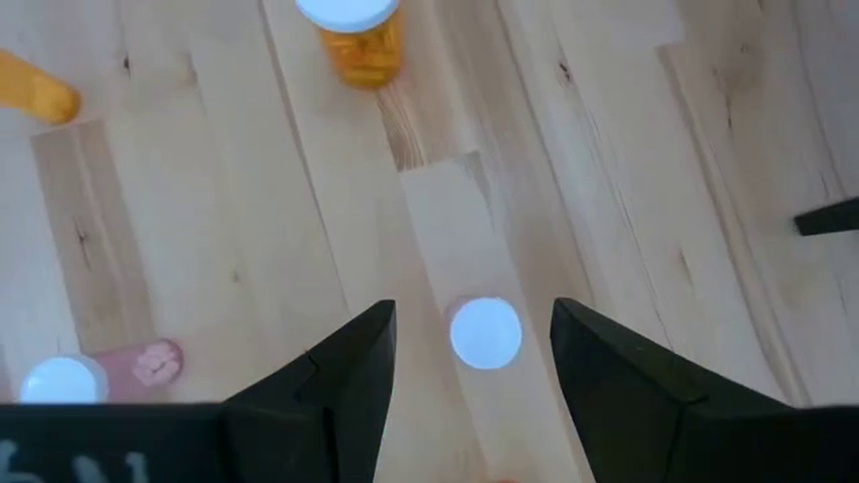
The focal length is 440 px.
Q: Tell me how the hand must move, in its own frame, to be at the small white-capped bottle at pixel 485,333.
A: right 0.8 cm, down 3.0 cm, forward 4.2 cm
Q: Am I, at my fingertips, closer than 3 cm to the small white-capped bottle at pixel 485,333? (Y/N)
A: N
